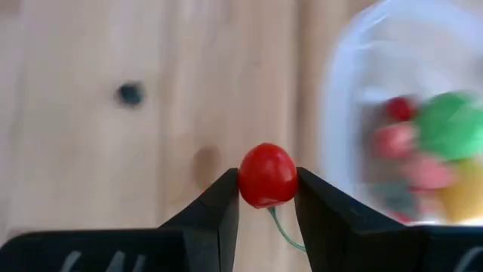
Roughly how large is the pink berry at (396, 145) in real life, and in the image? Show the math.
Real size ≈ 2.4 cm
Edges: (392, 124), (399, 157)
Size in pixels = √((399 − 392)² + (157 − 124)²) = 34 px
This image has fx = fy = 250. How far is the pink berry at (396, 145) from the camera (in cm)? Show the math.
Distance = focal length × real size ÷ size in pixels = 250 × 2.4 ÷ 34 = 17.6 cm
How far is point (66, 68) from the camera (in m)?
0.151
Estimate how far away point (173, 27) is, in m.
0.168
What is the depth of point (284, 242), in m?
0.178
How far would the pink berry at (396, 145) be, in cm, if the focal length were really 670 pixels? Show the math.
Distance = focal length × real size ÷ size in pixels = 670 × 2.4 ÷ 34 = 47.3 cm
